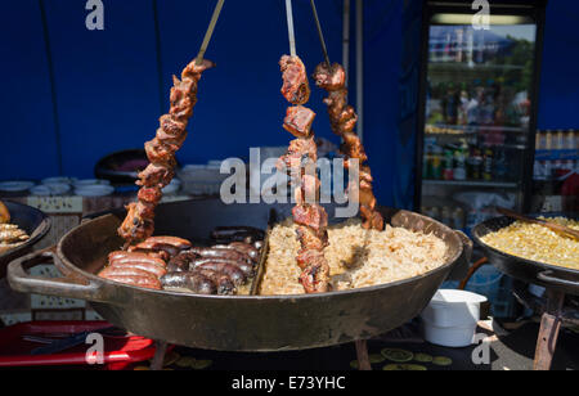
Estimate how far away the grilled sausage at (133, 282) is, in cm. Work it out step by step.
Opposite edges: (106, 278), (160, 284)
Physical size ~ 26.6 cm
Apparent size = sqrt((160 - 106)**2 + (284 - 278)**2) = 54 px
Focal length ~ 420 px
Depth = focal length * physical size / apparent size = 420 * 26.6 / 54 = 206.9 cm
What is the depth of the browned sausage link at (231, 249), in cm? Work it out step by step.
Opposite edges: (214, 245), (256, 260)
Physical size ~ 28.9 cm
Apparent size = sqrt((256 - 214)**2 + (260 - 245)**2) = 45 px
Depth = focal length * physical size / apparent size = 420 * 28.9 / 45 = 269.7 cm
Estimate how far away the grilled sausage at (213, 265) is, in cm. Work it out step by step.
Opposite edges: (193, 261), (254, 270)
Physical size ~ 36.5 cm
Apparent size = sqrt((254 - 193)**2 + (270 - 261)**2) = 62 px
Depth = focal length * physical size / apparent size = 420 * 36.5 / 62 = 247.3 cm
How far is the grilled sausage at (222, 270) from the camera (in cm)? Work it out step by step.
Opposite edges: (202, 263), (246, 281)
Physical size ~ 27.2 cm
Apparent size = sqrt((246 - 202)**2 + (281 - 263)**2) = 48 px
Depth = focal length * physical size / apparent size = 420 * 27.2 / 48 = 238.0 cm
